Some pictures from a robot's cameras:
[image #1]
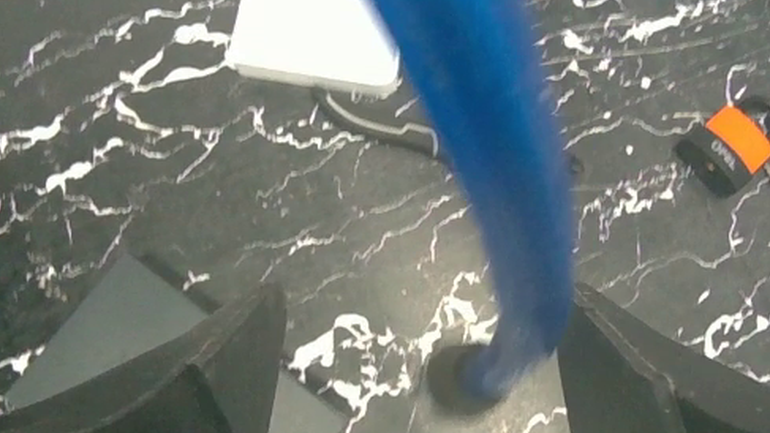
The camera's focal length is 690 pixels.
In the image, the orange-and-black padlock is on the right.
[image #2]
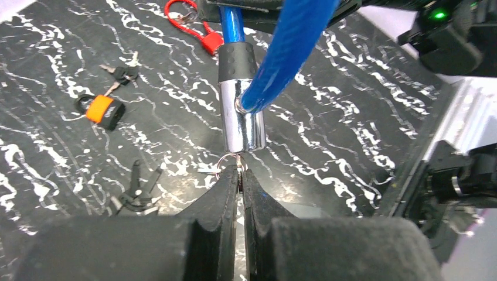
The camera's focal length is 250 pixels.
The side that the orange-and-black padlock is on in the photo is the left.
